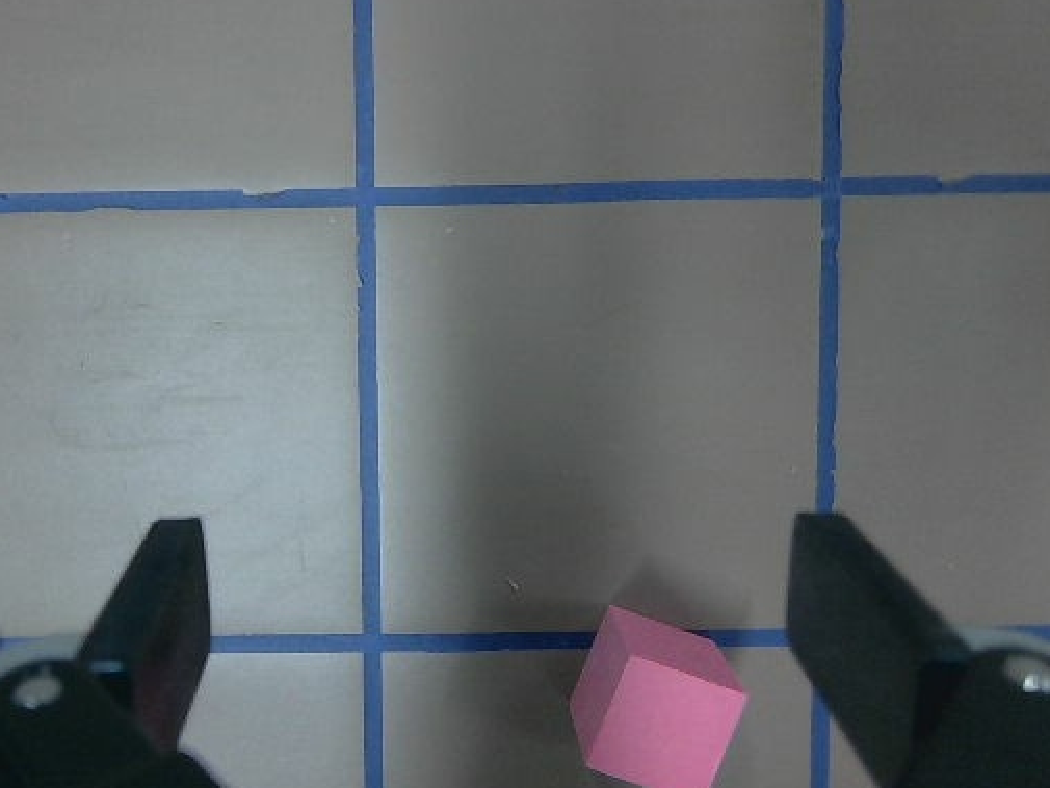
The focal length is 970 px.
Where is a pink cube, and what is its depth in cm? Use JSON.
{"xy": [655, 699], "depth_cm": 46.0}
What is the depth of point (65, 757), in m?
0.088
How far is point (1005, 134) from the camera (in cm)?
49.7
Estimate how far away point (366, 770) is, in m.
0.528
